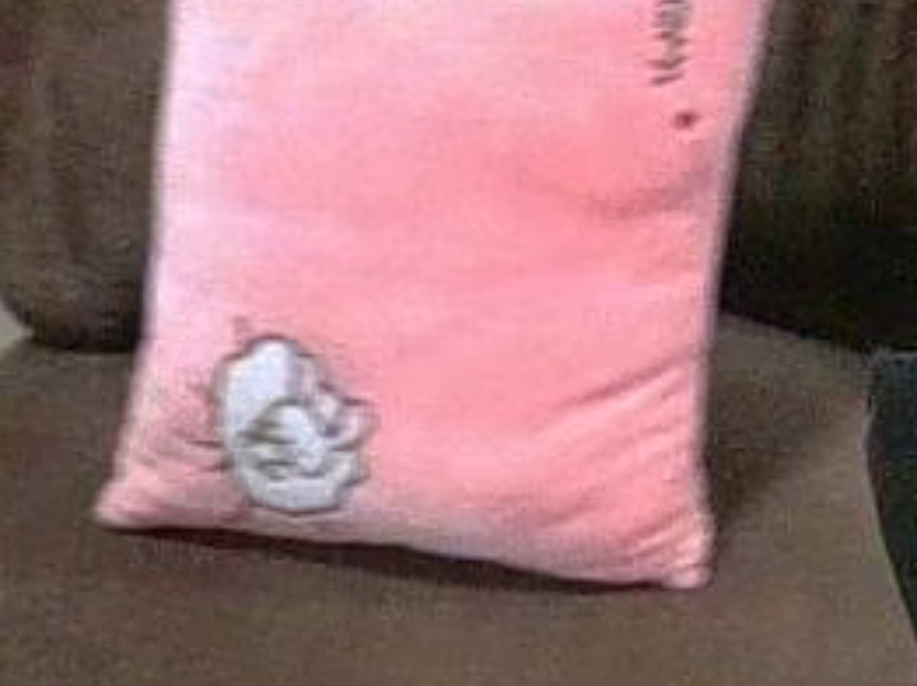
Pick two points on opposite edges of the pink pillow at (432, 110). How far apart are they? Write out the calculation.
Actual size ≈ 23.9 cm
Opposite edges: (171, 87), (736, 137)
Size in pixels = √((736 − 171)² + (137 − 87)²) = 567 px
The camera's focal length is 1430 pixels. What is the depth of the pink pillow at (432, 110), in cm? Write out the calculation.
Depth = focal length × actual size ÷ size in pixels = 1430 × 23.9 ÷ 567 = 60.3 cm
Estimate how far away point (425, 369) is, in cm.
59.6
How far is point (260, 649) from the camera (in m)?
0.622
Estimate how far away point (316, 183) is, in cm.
59.0
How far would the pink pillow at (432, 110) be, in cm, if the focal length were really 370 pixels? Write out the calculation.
Depth = focal length × actual size ÷ size in pixels = 370 × 23.9 ÷ 567 = 15.6 cm
